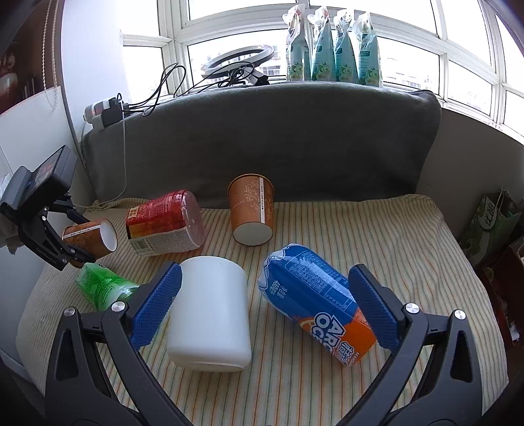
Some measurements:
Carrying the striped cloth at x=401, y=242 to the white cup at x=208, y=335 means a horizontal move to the left in the frame.
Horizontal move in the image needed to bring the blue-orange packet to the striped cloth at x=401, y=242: right.
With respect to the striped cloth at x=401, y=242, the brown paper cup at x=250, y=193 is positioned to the left in the frame.
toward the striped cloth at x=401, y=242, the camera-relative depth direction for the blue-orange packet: farther
